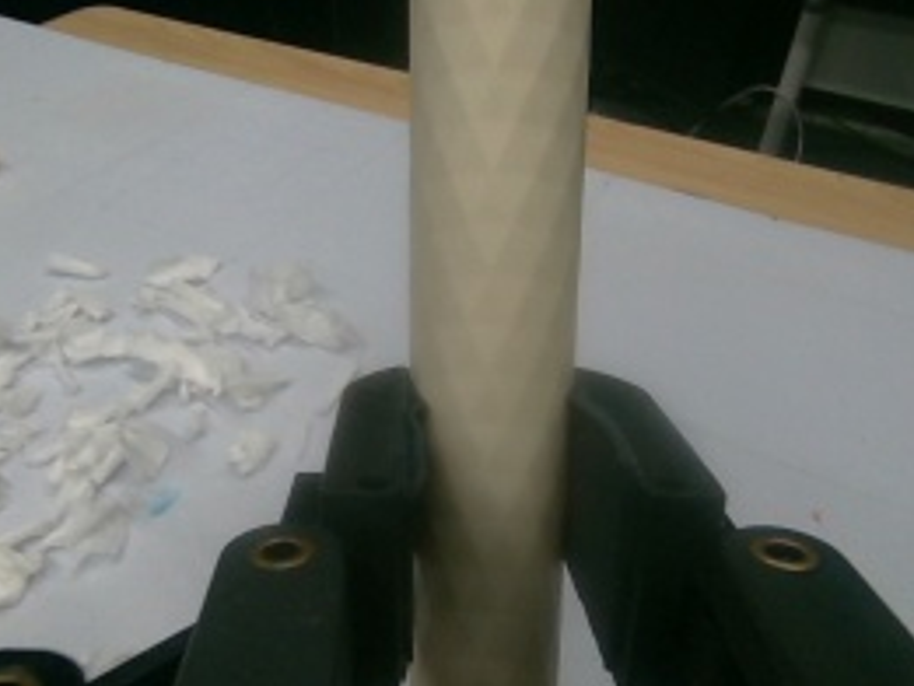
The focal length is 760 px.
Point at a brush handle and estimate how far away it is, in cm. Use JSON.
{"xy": [499, 344], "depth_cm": 8.9}
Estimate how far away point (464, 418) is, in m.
0.09
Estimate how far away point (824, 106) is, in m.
1.45
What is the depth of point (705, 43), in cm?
154.2
